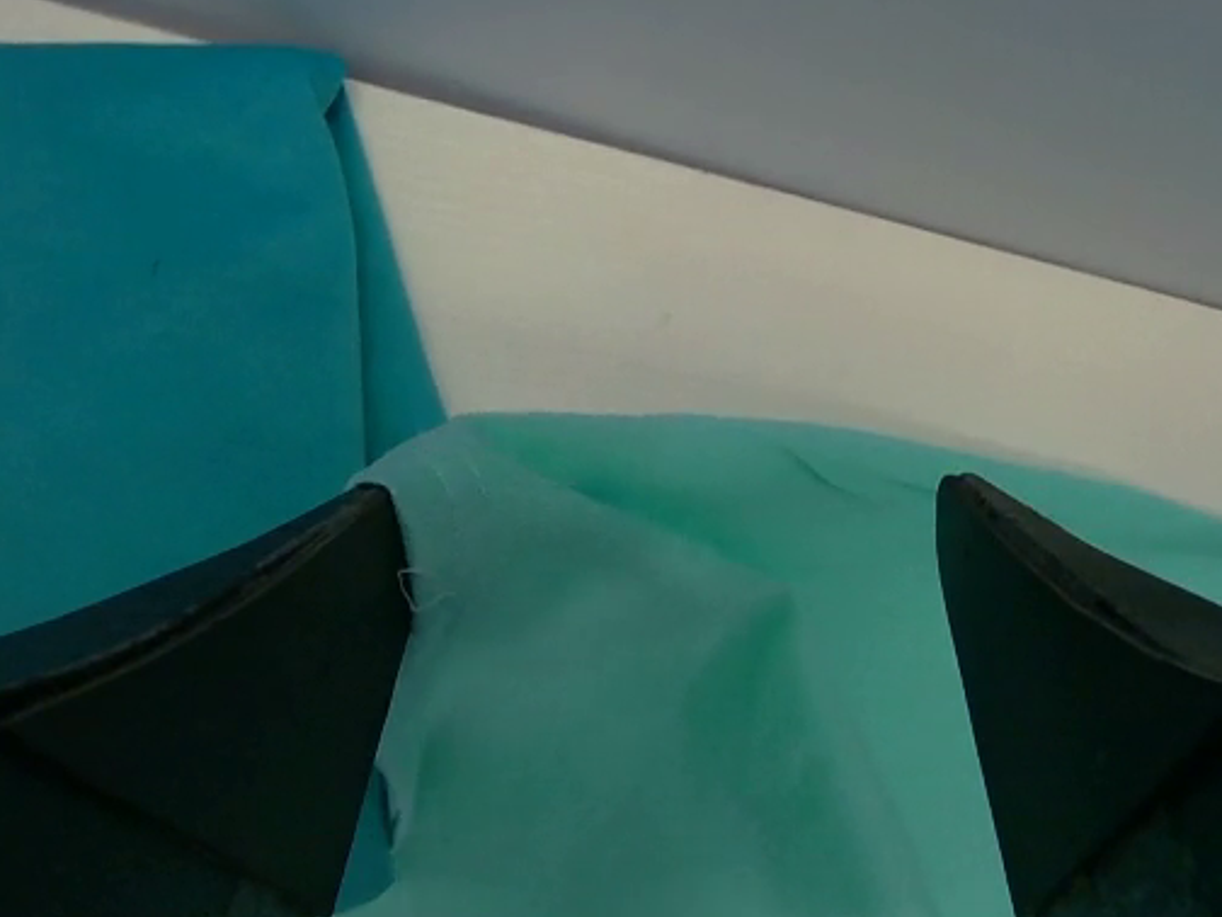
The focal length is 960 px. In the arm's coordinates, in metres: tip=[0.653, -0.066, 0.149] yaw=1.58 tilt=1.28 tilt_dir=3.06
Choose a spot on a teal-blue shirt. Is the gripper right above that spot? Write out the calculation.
Teal-blue shirt: pixel (144, 323)
Spot straight below the gripper: (579, 597)
Gap right in the image ~ -0.112 m
Gap up in the image ~ 0.056 m
Image right, in the arm's axes = (cos(yaw), sin(yaw)) = (cos(1.58), sin(1.58)) = (-0.009, 1.000)
Image up, in the arm's axes = (-sin(yaw), cos(yaw)) = (-1.000, -0.009)
Move = gap right * image right + gap up * image up = -0.112 * (-0.009, 1.000) + 0.056 * (-1.000, -0.009) = (-0.055, -0.113) m
New position = tip + move = (0.653, -0.066) + (-0.055, -0.113) = (0.598, -0.179) m
Length of the move = sqrt((-0.055)**2 + (-0.113)**2) = 0.126 m
Lined up (within 0.02 m)? 0.126 >= 0.02, so no
